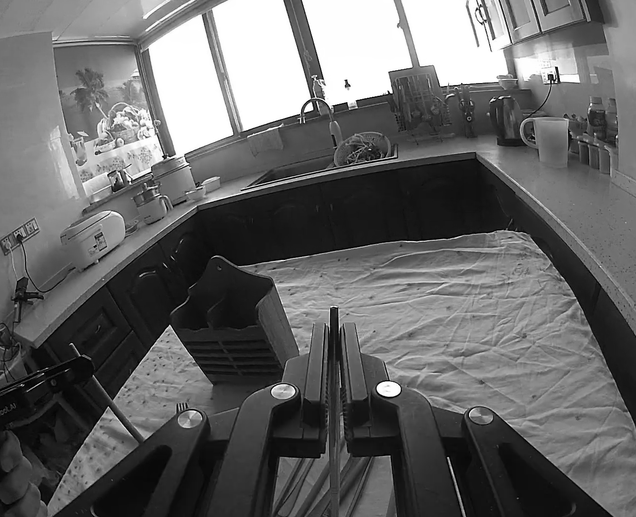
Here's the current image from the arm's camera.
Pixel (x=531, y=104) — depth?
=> approx. 1.28 m
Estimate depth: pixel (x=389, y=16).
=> approx. 1.42 m
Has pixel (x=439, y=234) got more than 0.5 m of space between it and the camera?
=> yes
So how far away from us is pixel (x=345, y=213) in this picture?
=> approx. 1.38 m
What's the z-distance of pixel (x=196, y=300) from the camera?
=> approx. 0.42 m
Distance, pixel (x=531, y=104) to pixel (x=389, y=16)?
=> approx. 1.03 m
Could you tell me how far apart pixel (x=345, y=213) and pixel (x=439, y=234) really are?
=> approx. 0.45 m
